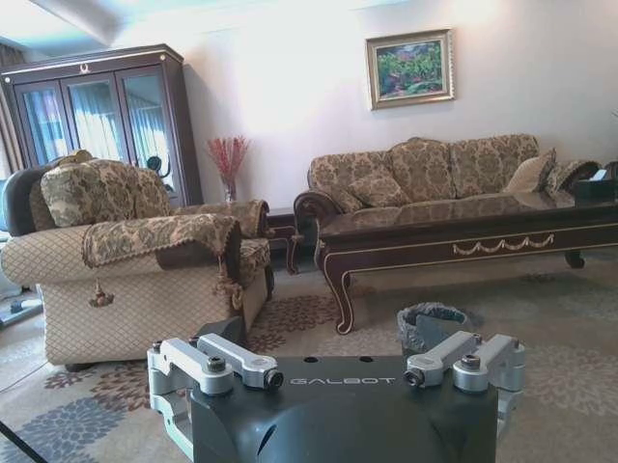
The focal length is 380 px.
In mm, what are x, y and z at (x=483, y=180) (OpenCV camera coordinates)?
(1519, -490, 3333)

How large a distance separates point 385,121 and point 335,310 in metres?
2.21

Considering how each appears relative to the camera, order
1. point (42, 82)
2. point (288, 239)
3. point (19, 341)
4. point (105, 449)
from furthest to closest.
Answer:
point (42, 82)
point (288, 239)
point (19, 341)
point (105, 449)

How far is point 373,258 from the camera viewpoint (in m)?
1.78

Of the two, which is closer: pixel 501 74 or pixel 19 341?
pixel 19 341

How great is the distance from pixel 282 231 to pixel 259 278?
33.79 inches

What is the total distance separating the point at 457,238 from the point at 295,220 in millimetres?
1491

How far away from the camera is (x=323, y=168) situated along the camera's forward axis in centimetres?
346.9

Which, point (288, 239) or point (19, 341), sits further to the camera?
point (288, 239)

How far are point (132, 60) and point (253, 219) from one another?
2.08 metres

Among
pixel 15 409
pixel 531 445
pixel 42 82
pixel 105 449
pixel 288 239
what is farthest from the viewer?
pixel 42 82

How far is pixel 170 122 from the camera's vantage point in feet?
11.11

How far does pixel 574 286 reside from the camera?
6.889 ft

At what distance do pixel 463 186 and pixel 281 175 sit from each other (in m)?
1.72

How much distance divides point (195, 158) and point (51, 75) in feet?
4.60

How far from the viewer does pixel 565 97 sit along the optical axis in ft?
11.58

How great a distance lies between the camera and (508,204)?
2.07m

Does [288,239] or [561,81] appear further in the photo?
[561,81]

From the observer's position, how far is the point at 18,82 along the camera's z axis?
3407 millimetres

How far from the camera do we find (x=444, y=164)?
134.53 inches

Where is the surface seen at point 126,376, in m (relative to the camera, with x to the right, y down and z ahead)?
(-0.806, 0.613, 1.651)

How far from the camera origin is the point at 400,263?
177.9cm

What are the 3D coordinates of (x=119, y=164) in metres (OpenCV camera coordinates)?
(-1.040, -0.392, 2.058)
